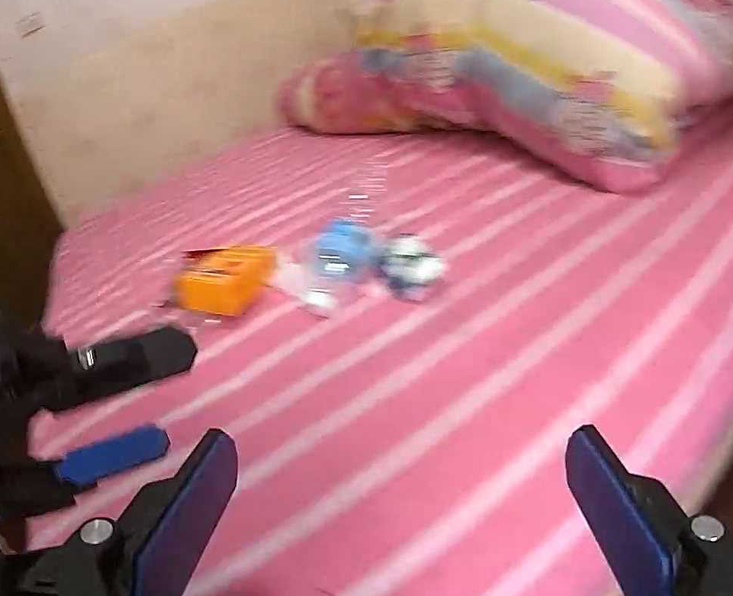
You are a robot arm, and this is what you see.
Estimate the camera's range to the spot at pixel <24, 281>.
It's 1475mm away.
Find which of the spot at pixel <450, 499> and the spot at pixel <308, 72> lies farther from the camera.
The spot at pixel <308, 72> is further.
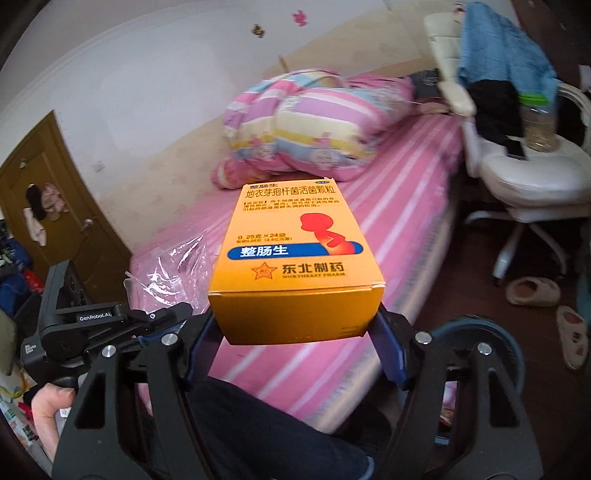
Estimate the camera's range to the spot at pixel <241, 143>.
It's 847mm away.
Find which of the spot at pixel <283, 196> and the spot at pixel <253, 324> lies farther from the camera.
The spot at pixel <283, 196> is further.
